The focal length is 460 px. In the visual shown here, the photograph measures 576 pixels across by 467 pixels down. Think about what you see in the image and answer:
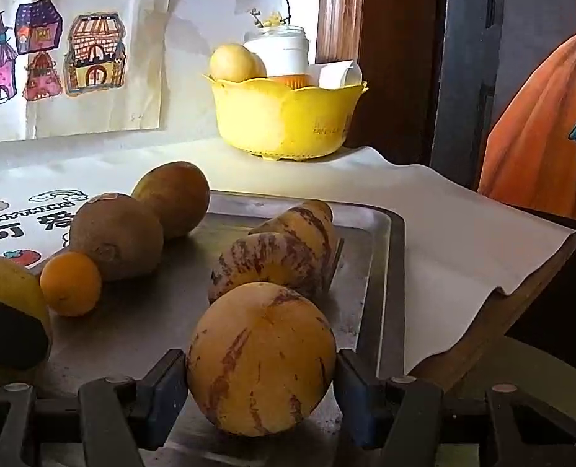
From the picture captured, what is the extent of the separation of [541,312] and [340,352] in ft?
2.916

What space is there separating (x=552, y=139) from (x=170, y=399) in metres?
0.835

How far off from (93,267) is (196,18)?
18.88 inches

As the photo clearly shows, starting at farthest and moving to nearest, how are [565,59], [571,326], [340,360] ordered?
1. [571,326]
2. [565,59]
3. [340,360]

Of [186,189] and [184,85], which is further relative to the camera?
[184,85]

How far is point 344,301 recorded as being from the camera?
0.251m

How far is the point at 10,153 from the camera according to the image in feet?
1.519

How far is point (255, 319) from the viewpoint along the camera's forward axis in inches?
4.81

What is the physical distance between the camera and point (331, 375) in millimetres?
128

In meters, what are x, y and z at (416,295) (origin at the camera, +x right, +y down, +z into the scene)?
(0.076, 0.036, 0.265)

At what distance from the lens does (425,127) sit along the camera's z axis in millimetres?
796

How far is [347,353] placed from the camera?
4.94 inches

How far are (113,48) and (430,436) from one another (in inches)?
22.25

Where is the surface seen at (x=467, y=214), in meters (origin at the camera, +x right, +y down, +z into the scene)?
(0.177, -0.019, 0.435)

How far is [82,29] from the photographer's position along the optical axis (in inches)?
18.76

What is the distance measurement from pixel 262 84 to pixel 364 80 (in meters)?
0.180

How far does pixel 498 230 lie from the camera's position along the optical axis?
0.404 metres

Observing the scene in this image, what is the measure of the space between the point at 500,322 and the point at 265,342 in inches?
7.82

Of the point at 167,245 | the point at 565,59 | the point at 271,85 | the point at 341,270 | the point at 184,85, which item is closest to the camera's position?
the point at 341,270

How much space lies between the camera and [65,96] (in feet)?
1.599

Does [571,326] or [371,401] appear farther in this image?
[571,326]

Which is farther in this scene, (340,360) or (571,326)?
(571,326)

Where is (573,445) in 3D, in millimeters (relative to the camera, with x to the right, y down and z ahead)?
(50, 36, 63)
